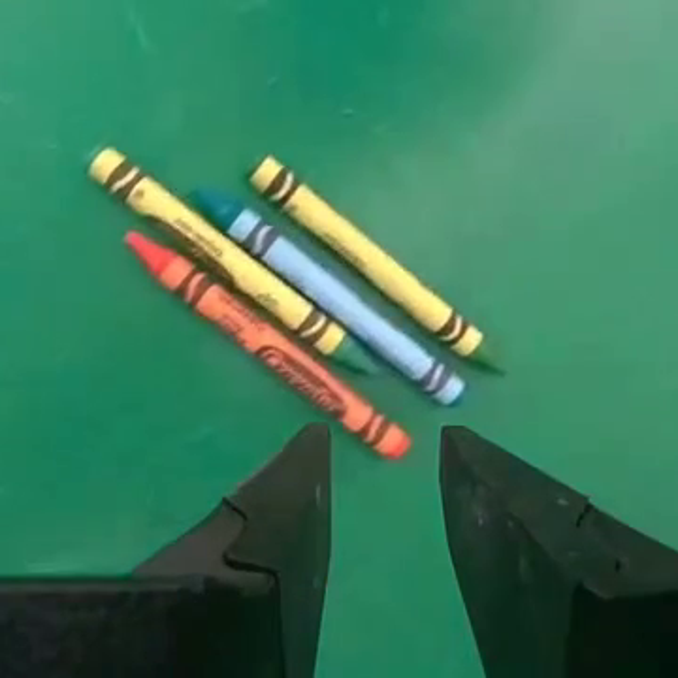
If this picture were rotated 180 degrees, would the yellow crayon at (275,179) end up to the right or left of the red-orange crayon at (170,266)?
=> left
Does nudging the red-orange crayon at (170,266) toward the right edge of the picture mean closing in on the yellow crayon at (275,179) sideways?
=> yes
